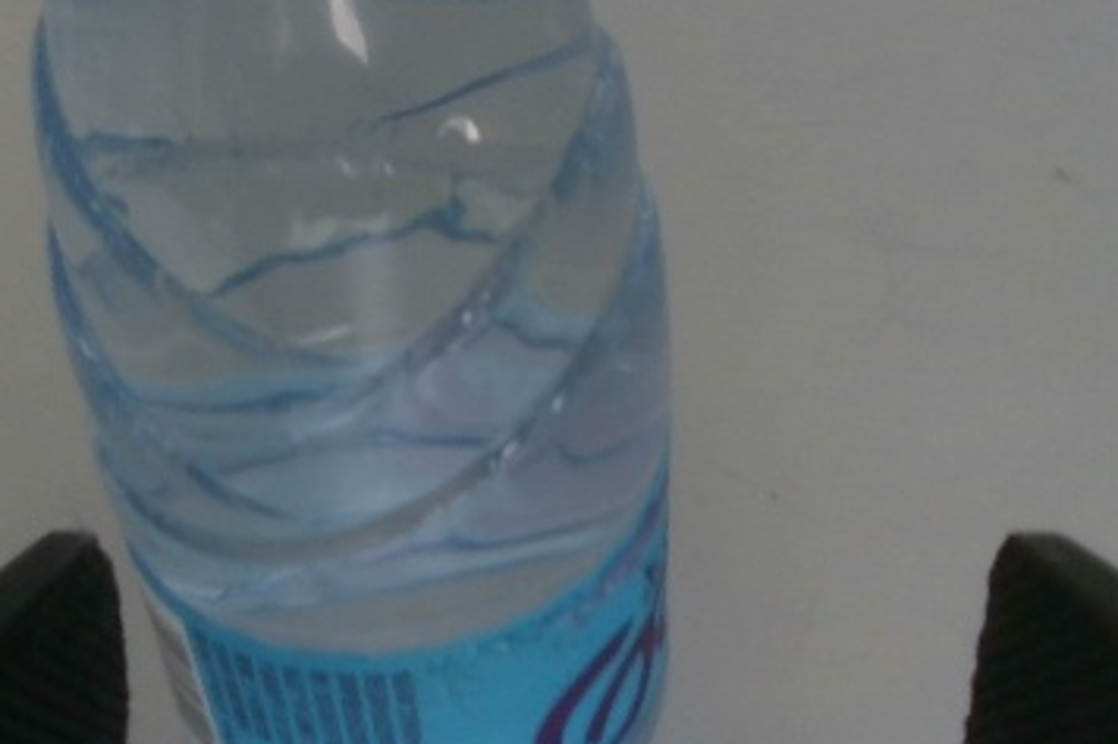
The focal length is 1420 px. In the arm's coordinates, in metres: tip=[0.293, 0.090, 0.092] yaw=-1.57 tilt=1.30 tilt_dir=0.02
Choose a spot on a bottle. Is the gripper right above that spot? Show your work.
Bottle: pixel (293, 265)
Where the gripper would land: below the picture
Offset right in the picture ≈ -0.050 m
Offset up in the picture ≈ 0.157 m
Picture right, in the arm's axes = (cos(yaw), sin(yaw)) = (cos(-1.57), sin(-1.57)) = (0.001, -1.000)
Picture up, in the arm's axes = (-sin(yaw), cos(yaw)) = (1.000, 0.001)
Move = offset right × picture right + offset up × picture up = -0.050 × (0.001, -1.000) + 0.157 × (1.000, 0.001) = (0.157, 0.050) m
Goal = tip + move = (0.293, 0.090) + (0.157, 0.050) = (0.450, 0.140) m
Distance to move = √(0.157² + 0.050²) = 0.165 m
Lined up (within 0.02 m)? 0.165 ≥ 0.02, so no
